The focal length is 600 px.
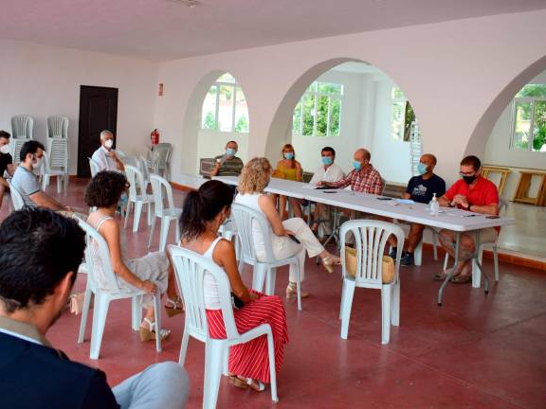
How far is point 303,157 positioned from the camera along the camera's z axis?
16.1 metres

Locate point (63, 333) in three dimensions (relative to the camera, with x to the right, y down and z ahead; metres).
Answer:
(-1.31, 0.81, 3.73)

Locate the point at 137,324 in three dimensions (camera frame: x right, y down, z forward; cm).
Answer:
(-87, 77, 383)

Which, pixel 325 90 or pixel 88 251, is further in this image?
pixel 325 90

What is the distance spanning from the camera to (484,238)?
219 inches

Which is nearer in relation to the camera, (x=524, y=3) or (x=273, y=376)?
(x=273, y=376)

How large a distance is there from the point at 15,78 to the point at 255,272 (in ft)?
30.2

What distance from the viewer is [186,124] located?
39.8ft

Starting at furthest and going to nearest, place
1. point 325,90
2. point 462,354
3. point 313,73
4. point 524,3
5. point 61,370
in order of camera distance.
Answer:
point 325,90 > point 313,73 > point 524,3 > point 462,354 > point 61,370

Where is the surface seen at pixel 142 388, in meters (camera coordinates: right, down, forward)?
(-0.34, 0.49, 1.57)

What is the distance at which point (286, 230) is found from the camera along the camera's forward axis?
15.1 feet

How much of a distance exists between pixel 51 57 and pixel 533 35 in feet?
30.6

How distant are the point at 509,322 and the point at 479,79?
2.97 m

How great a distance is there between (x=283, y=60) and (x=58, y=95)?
17.8 ft

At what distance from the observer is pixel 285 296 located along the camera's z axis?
489 cm

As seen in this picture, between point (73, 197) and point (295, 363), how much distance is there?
7.20 m

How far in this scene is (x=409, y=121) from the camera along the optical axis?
15724 millimetres

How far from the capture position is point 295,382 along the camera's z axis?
10.7ft

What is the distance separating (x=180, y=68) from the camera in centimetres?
1234

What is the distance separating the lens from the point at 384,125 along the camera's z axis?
16427 mm

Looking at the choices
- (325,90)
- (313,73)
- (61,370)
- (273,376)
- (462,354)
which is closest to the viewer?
(61,370)

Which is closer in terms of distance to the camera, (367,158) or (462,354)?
(462,354)

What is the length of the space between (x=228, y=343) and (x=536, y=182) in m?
11.8
